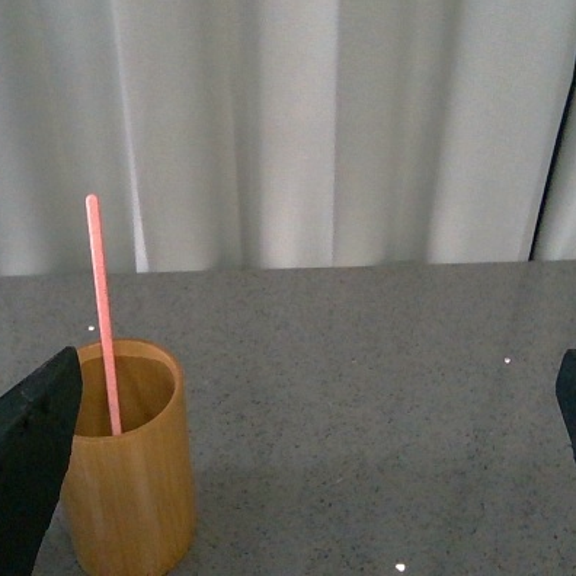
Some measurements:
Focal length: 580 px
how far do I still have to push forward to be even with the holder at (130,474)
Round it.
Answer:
Approx. 12 centimeters
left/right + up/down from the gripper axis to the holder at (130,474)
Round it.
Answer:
8 centimeters left / 19 centimeters down
